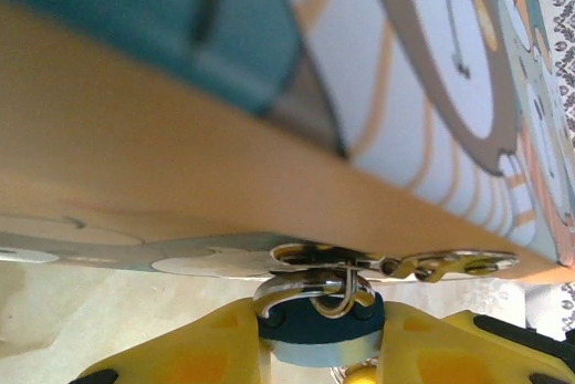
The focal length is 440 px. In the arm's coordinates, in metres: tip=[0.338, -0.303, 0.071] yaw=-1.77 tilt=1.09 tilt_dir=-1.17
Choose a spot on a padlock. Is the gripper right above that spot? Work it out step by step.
Padlock: pixel (320, 329)
Going straight down, the gripper lands at: (162, 295)
Offset right in the image ≈ -0.011 m (as if seen from straight overhead; perspective puts the point's pixel right of the landing spot)
Offset up in the image ≈ 0.003 m
Image right, in the arm's axes = (cos(yaw), sin(yaw)) = (cos(-1.77), sin(-1.77)) = (-0.198, -0.980)
Image up, in the arm's axes = (-sin(yaw), cos(yaw)) = (0.980, -0.198)
Move = offset right × image right + offset up × image up = -0.011 × (-0.198, -0.980) + 0.003 × (0.980, -0.198) = (0.005, 0.010) m
New position = tip + move = (0.338, -0.303) + (0.005, 0.010) = (0.343, -0.293) m
Distance to move = √(0.005² + 0.010²) = 0.011 m
Lined up (within 0.02 m)? 0.011 < 0.02, so yes
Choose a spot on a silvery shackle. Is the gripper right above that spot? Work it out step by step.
Silvery shackle: pixel (317, 288)
Going straight down, the gripper lands at: (162, 295)
Offset right in the image ≈ -0.012 m (as if seen from straight overhead; perspective puts the point's pixel right of the landing spot)
Offset up in the image ≈ 0.011 m
Image right, in the arm's axes = (cos(yaw), sin(yaw)) = (cos(-1.77), sin(-1.77)) = (-0.198, -0.980)
Image up, in the arm's axes = (-sin(yaw), cos(yaw)) = (0.980, -0.198)
Move = offset right × image right + offset up × image up = -0.012 × (-0.198, -0.980) + 0.011 × (0.980, -0.198) = (0.013, 0.010) m
New position = tip + move = (0.338, -0.303) + (0.013, 0.010) = (0.351, -0.293) m
Distance to move = √(0.013² + 0.010²) = 0.016 m
Lined up (within 0.02 m)? 0.016 < 0.02, so yes
